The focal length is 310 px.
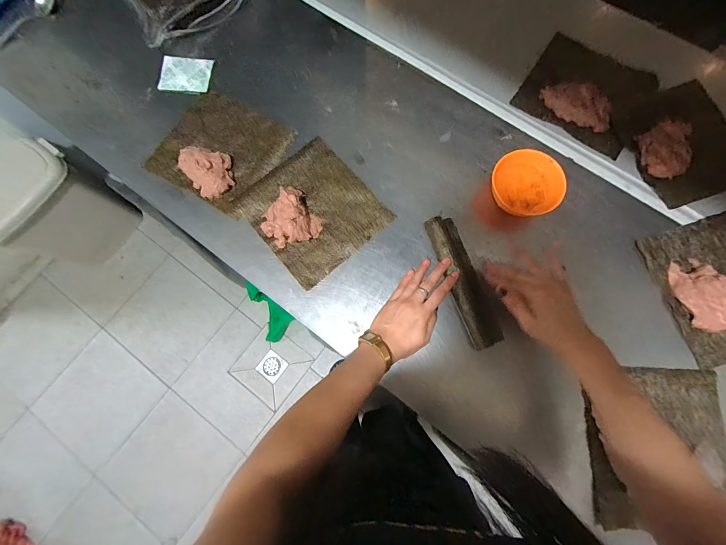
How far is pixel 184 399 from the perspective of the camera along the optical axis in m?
1.230

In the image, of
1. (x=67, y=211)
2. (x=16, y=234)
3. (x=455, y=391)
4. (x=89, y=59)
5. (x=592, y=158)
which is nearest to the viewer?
(x=455, y=391)

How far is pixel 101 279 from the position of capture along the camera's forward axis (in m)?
1.287

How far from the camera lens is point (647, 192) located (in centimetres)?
50.6

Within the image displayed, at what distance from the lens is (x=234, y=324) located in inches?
50.54

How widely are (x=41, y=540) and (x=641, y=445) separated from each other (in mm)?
1766

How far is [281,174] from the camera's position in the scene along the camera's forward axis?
0.521 metres

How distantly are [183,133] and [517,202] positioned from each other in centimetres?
57.1

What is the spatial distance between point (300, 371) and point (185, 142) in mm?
961

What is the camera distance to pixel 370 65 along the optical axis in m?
0.563

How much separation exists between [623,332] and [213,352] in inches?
50.73

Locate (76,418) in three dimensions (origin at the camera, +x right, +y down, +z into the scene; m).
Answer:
(-1.038, 0.528, 1.127)

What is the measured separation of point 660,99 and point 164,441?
5.786 ft

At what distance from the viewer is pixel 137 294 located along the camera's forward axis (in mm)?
1307

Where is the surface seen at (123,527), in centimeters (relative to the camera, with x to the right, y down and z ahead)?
(-92.2, 98.2, 119.8)

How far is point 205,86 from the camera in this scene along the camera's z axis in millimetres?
559

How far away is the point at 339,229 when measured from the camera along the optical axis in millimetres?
499

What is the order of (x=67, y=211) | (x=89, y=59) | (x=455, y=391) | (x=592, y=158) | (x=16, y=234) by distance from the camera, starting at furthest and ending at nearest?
(x=67, y=211) > (x=16, y=234) > (x=89, y=59) > (x=592, y=158) > (x=455, y=391)

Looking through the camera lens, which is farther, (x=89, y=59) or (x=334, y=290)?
(x=89, y=59)

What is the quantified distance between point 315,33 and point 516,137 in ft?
1.368

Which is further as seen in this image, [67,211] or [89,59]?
[67,211]

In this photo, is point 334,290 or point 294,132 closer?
point 334,290

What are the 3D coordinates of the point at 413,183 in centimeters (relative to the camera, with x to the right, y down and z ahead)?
(8.5, -14.8, 51.7)
